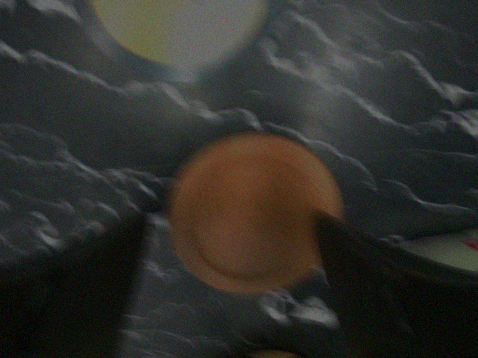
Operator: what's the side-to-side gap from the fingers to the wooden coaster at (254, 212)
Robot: 1.2 cm right.
